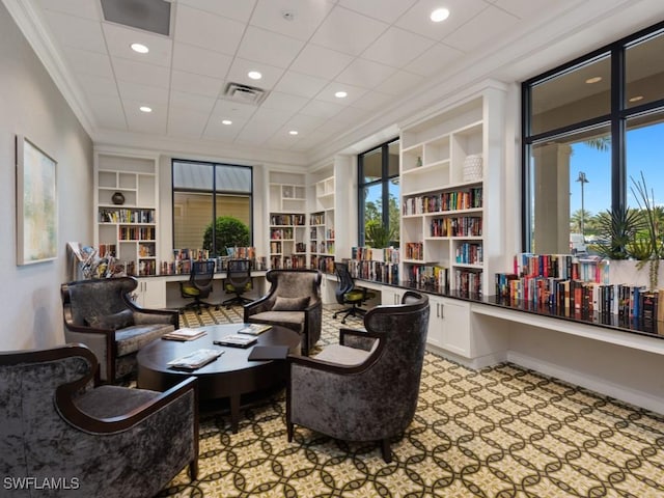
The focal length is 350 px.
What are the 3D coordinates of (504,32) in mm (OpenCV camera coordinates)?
(1598, -2001, 3195)

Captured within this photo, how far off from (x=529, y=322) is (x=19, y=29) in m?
4.81

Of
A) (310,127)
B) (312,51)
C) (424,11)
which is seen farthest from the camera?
(310,127)

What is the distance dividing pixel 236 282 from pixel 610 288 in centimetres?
567

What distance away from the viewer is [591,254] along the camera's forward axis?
321 centimetres

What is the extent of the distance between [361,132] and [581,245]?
358 centimetres

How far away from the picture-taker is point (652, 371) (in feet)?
8.84

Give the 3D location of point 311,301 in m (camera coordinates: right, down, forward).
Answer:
(-0.26, 0.66, 4.38)

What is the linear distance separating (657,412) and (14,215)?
16.8 feet

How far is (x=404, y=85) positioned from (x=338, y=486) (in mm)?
4190

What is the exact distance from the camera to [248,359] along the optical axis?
260 cm

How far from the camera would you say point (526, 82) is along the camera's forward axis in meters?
3.73

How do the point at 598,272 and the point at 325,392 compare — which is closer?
the point at 325,392

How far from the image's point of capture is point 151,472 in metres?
1.63

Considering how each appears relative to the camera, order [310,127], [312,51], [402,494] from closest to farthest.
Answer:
[402,494] → [312,51] → [310,127]

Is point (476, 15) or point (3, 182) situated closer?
point (3, 182)

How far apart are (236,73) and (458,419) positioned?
13.6 feet

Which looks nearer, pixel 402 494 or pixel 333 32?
pixel 402 494

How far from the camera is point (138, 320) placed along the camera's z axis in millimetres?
3715

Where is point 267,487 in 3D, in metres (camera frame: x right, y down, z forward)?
(-0.36, 1.31, 1.90)

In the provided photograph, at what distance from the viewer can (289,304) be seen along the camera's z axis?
4.27 m

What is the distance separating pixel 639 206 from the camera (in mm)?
2854

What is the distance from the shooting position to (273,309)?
432cm
